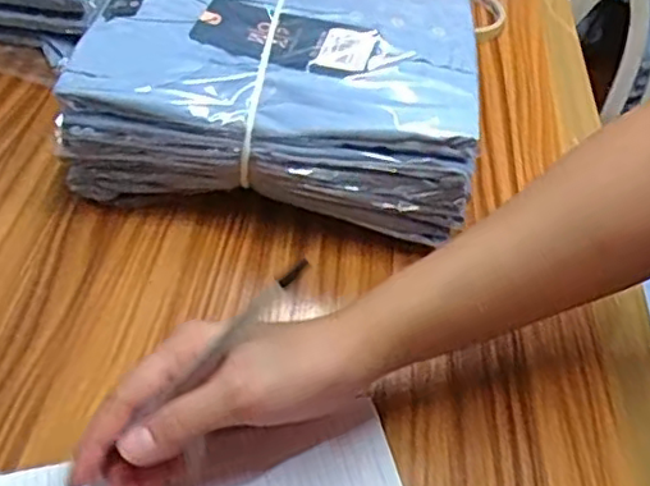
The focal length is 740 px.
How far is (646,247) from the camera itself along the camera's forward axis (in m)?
0.373

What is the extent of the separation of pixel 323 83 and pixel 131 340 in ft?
0.621

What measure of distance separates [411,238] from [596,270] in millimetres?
130

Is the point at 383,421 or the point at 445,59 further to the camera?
the point at 445,59

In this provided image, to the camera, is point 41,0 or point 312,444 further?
point 41,0

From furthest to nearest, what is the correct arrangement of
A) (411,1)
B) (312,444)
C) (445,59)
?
(411,1) > (445,59) > (312,444)

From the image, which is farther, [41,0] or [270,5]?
[41,0]

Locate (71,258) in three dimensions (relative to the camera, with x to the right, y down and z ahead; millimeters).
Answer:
(-156, 9, 459)

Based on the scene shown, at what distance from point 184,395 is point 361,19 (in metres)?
0.278

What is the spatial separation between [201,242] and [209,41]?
131 millimetres

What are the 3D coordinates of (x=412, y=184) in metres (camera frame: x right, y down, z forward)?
(0.053, -0.036, 0.442)

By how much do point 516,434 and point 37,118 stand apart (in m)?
0.391

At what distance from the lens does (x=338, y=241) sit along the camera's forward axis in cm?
48.4

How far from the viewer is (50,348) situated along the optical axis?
0.419 meters

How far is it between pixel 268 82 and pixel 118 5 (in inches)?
5.05

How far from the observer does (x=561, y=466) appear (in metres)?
0.398

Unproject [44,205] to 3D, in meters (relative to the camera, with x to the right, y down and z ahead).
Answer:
(-0.184, -0.026, 0.486)

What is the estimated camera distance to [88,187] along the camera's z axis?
1.586ft

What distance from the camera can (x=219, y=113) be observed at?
443 millimetres

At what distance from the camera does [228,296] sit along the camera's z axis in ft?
1.507

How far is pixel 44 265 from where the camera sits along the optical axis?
1.489 feet

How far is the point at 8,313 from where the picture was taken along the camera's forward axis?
430 mm

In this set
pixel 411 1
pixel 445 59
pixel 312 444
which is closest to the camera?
pixel 312 444
